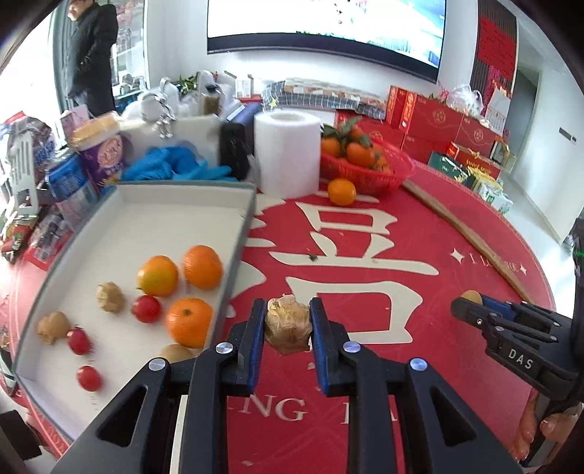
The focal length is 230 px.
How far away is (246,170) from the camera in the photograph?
29.7cm

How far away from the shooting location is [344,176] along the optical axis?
279mm

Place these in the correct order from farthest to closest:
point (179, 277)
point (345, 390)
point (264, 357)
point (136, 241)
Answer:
point (136, 241)
point (179, 277)
point (264, 357)
point (345, 390)

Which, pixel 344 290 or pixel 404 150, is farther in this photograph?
pixel 404 150

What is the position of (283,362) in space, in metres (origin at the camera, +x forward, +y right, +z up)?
(0.149, -0.003, -0.083)

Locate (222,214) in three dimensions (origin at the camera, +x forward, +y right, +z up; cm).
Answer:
(25.2, -7.5, 4.0)

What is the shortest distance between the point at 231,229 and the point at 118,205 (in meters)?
0.18

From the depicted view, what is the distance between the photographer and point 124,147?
247mm

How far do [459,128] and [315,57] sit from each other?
1.18 meters

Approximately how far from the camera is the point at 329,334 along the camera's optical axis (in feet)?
0.28

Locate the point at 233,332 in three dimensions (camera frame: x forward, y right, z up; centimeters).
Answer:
(9.2, -2.3, -3.6)

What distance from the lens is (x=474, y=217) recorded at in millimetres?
304

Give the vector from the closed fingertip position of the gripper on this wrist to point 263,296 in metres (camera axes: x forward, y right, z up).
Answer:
(0.056, -0.019, -0.005)

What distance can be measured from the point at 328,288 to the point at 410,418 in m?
0.15

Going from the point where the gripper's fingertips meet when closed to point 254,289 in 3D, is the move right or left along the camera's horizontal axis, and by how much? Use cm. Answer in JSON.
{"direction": "left", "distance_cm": 2.7}

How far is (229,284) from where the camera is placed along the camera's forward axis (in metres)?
0.17

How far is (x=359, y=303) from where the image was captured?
0.609 ft

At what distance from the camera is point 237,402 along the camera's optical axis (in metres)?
0.13

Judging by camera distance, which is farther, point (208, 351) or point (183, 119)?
point (183, 119)

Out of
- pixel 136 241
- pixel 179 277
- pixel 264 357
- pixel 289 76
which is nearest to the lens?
pixel 264 357

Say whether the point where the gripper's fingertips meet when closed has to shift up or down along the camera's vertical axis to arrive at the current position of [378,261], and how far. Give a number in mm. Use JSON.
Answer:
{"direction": "up", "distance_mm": 22}

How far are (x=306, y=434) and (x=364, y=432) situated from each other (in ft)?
0.34

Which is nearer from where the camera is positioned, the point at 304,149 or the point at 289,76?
the point at 304,149

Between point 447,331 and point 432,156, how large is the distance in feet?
4.46

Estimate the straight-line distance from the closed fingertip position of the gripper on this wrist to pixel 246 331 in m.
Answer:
0.05

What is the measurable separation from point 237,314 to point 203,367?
0.357ft

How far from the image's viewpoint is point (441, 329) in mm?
165
